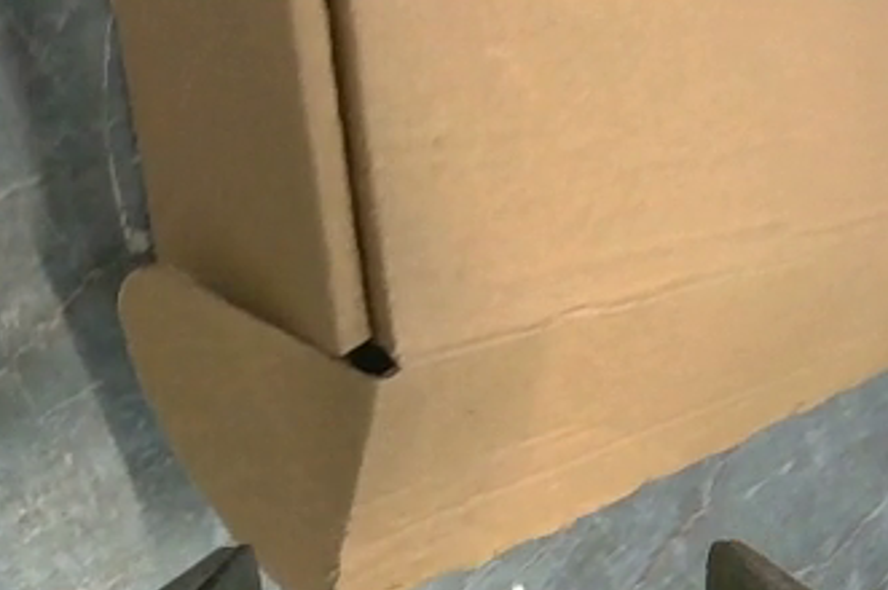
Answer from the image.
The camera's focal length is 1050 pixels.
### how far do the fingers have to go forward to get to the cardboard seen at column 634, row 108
The cardboard seen at column 634, row 108: 0.08 meters.

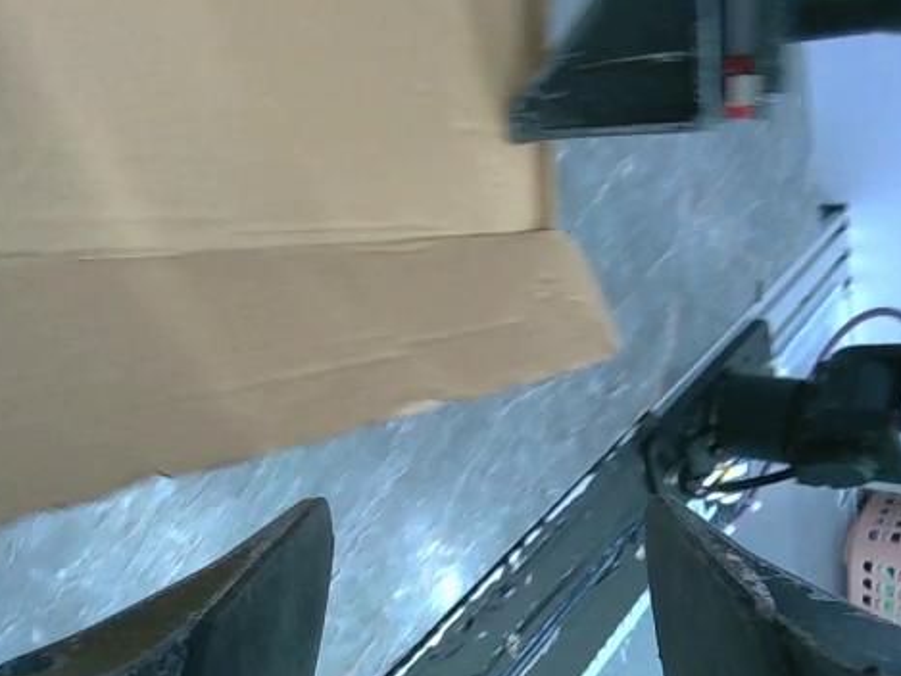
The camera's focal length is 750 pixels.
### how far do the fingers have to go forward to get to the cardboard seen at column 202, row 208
The cardboard seen at column 202, row 208: 0.09 meters.

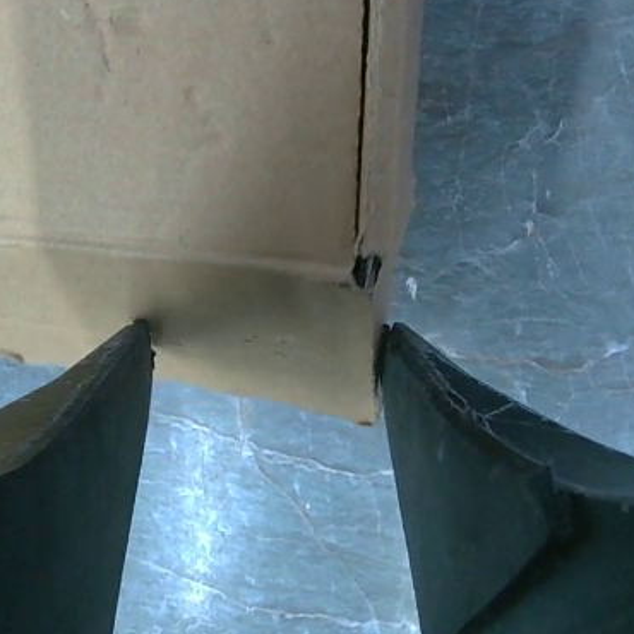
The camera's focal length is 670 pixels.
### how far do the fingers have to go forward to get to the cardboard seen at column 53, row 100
The cardboard seen at column 53, row 100: 0.05 meters.

